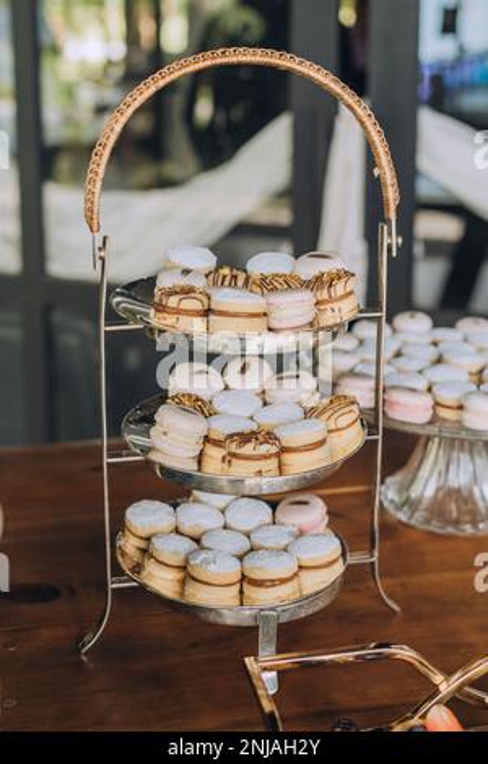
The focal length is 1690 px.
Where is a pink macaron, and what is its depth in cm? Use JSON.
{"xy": [303, 512], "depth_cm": 138.3}
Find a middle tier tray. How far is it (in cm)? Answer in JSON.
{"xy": [217, 481], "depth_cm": 130.7}
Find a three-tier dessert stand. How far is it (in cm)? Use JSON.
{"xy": [143, 321], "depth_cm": 133.4}
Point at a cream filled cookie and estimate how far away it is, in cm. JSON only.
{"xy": [168, 563], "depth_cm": 132.0}
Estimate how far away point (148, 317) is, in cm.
133.1
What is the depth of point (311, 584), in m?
1.323
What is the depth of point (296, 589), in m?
1.314
